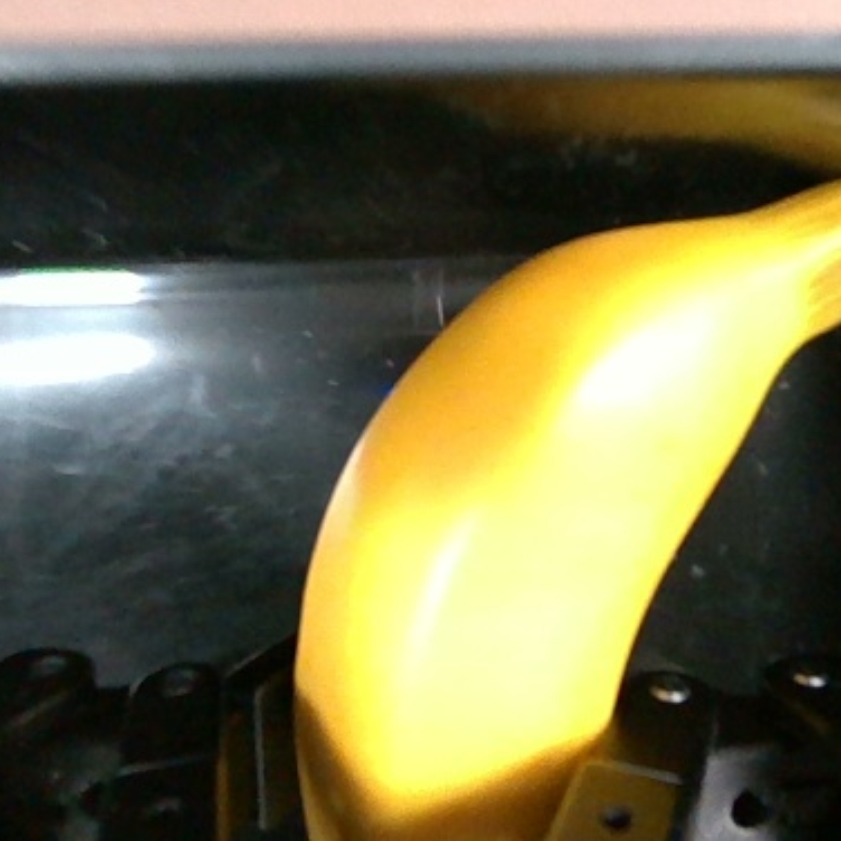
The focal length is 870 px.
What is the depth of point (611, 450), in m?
0.097
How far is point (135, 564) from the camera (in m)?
0.167
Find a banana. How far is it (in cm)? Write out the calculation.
Location: (555, 506)
Opposite edges: (396, 386), (674, 554)
Size in the image = √((674 − 396)² + (554 − 386)²) = 325 px
True size ≈ 3.9 cm
Distance = focal length × true size / size in the image = 870 × 3.9 / 325 = 10.4 cm
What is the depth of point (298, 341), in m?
0.169
